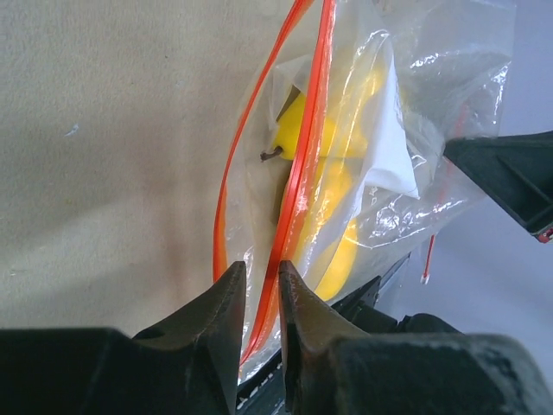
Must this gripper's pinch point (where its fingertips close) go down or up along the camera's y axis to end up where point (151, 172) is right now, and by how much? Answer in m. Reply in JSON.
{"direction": "up", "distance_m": 0.044}

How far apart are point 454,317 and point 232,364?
2.488 ft

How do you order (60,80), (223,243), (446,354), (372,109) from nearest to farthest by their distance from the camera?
(446,354) → (60,80) → (372,109) → (223,243)

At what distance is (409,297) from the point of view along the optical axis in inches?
30.21

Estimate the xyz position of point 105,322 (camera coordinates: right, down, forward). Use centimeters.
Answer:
(-9.2, 5.8, 17.4)

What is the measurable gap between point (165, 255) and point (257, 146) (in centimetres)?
9.2

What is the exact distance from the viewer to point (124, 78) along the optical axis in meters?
0.143

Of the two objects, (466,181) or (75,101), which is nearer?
(75,101)

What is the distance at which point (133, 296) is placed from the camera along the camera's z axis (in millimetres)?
183

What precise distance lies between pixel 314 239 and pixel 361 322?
342 mm

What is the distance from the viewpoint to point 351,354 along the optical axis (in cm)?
3.2

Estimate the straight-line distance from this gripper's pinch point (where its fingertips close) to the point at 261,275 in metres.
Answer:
0.137

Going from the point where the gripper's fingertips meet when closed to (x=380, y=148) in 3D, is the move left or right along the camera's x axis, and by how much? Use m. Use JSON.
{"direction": "right", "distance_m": 0.065}

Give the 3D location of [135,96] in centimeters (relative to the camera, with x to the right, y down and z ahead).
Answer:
(-6.5, -5.1, 14.9)

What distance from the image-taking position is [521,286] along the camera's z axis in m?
0.624

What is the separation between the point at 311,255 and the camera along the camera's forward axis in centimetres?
18.5

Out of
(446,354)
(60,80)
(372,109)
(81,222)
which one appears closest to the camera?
(446,354)

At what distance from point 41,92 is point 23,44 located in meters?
0.015

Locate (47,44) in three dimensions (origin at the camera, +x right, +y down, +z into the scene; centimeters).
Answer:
(-8.3, -5.9, 11.8)

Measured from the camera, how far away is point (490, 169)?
0.810 ft

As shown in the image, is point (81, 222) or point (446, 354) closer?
point (446, 354)

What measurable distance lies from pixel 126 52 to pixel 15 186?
2.71 inches

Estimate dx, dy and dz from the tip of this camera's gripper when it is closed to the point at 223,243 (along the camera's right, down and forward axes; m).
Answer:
(-0.029, -0.004, 0.070)

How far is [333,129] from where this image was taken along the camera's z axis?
191mm

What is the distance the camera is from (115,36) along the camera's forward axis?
0.135m

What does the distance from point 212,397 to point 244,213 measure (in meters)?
0.177

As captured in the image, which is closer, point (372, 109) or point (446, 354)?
point (446, 354)
